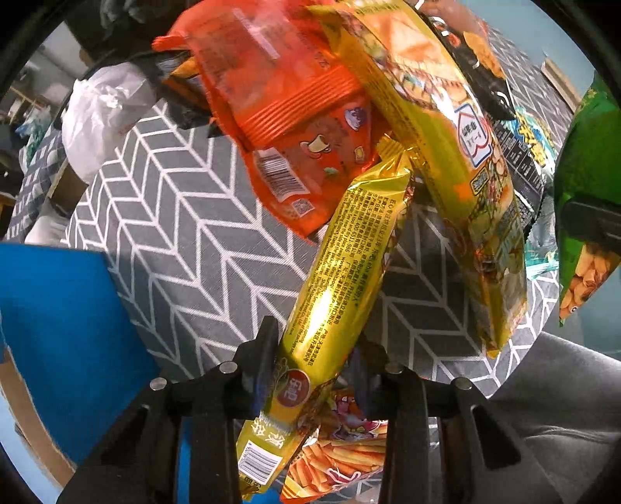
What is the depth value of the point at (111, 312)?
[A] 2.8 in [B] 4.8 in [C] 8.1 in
B
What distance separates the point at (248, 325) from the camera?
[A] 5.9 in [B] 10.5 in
A
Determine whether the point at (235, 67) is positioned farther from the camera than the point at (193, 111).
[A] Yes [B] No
B
